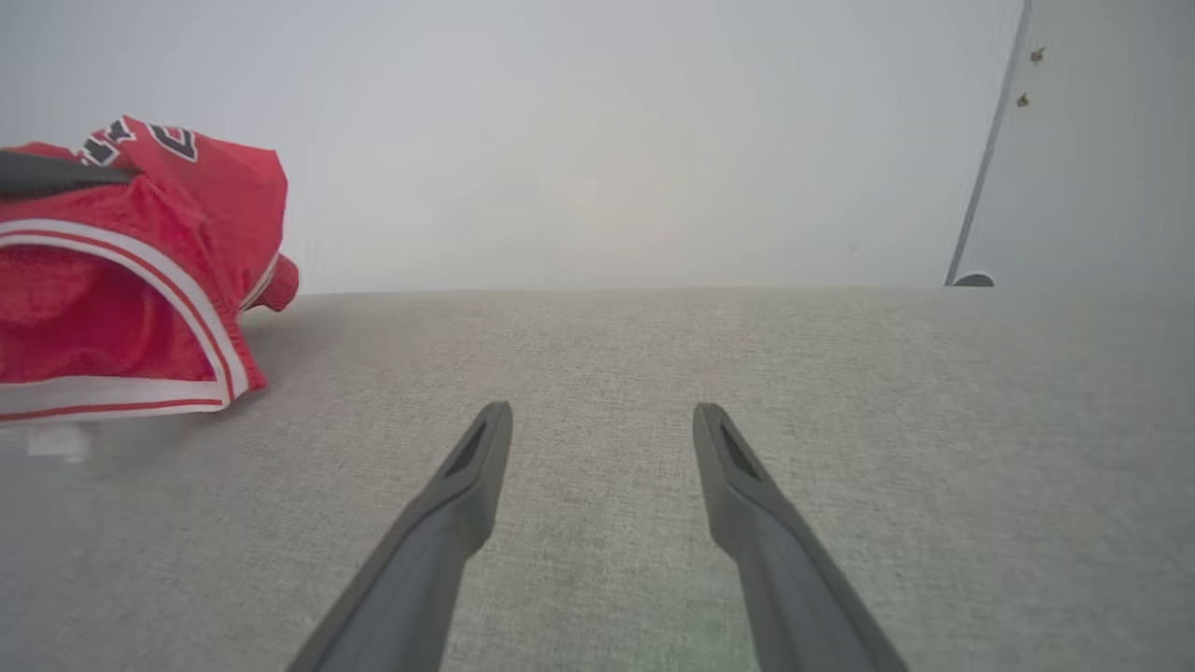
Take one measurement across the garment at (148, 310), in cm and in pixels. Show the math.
Real span ≈ 15.5 cm
Opposite edges: (148, 125), (148, 415)
Span in the image = 415 − 125 = 290 px
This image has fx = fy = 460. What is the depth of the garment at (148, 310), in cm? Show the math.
Distance from the camera = focal length × real span ÷ span in the image = 460 × 15.5 ÷ 290 = 24.6 cm
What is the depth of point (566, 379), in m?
0.245
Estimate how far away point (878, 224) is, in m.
0.466
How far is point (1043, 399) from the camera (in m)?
0.188
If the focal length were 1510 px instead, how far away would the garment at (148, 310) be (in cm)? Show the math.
Distance from the camera = focal length × real span ÷ span in the image = 1510 × 15.5 ÷ 290 = 80.7 cm
